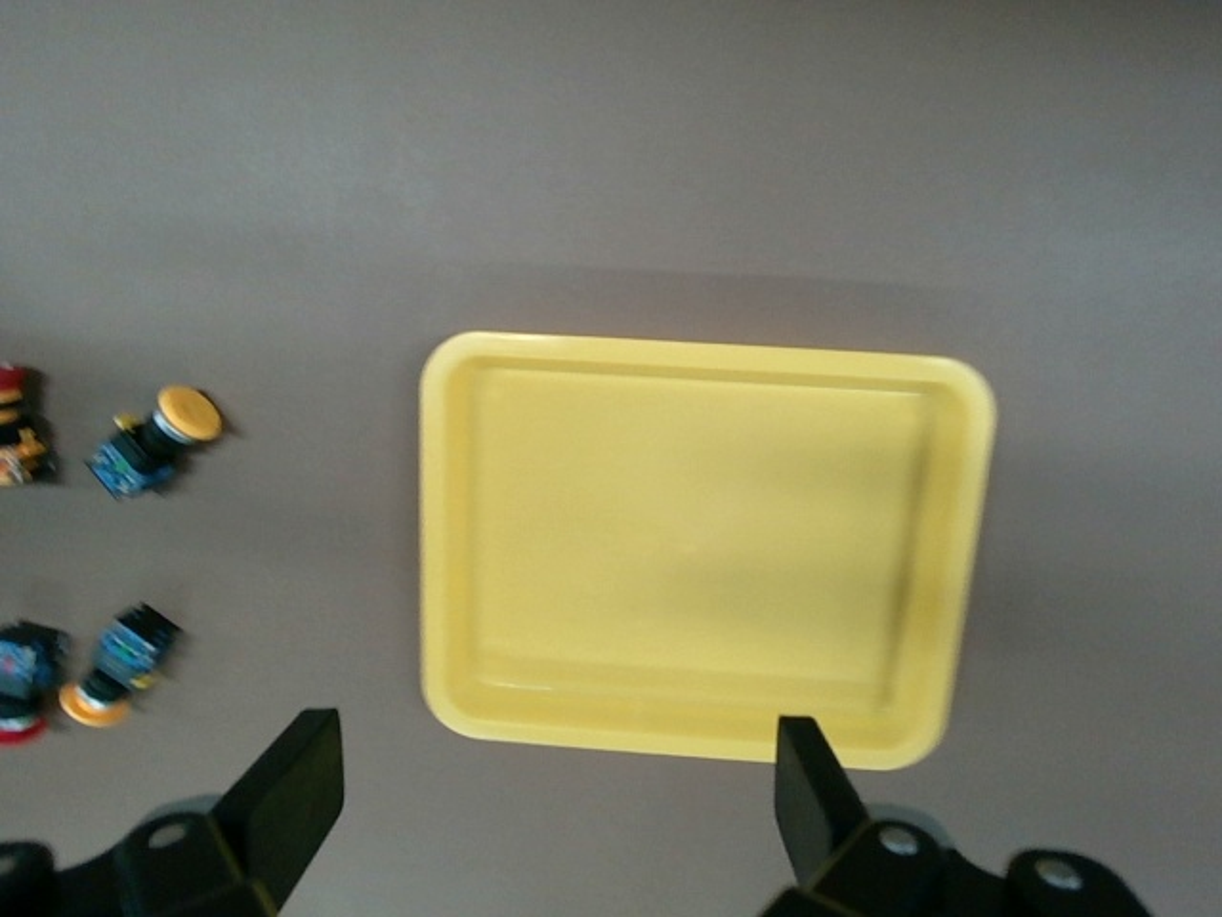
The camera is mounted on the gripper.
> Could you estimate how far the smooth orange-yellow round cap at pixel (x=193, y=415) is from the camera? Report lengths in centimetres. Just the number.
46.1
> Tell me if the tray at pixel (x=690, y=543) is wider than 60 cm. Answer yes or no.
no
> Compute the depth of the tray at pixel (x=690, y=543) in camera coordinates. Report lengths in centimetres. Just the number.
47.8
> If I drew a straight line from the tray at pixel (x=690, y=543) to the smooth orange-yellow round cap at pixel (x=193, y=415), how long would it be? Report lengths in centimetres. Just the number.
32.4
